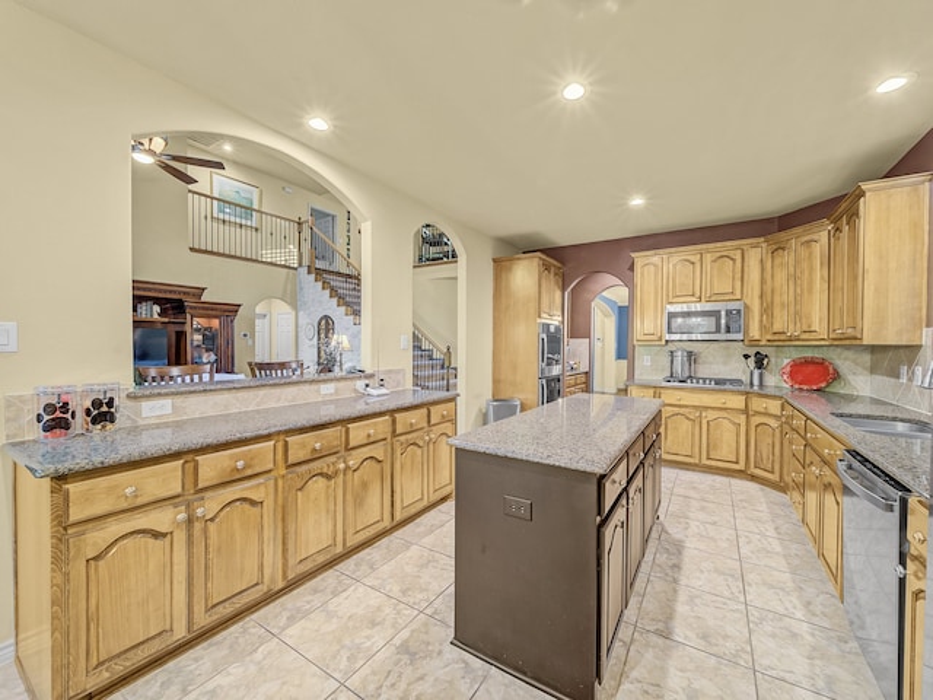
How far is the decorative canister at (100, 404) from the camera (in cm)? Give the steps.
Endpoints: (99, 384), (99, 431)
Real size ≈ 21.5 cm
Size in the image = 431 − 384 = 47 px
Focal length ≈ 400 px
Depth = focal length × real size ÷ size in the image = 400 × 21.5 ÷ 47 = 183.0 cm
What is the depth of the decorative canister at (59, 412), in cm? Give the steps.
Endpoints: (55, 386), (55, 438)
Real size ≈ 22.0 cm
Size in the image = 438 − 386 = 52 px
Depth = focal length × real size ÷ size in the image = 400 × 22.0 ÷ 52 = 169.2 cm
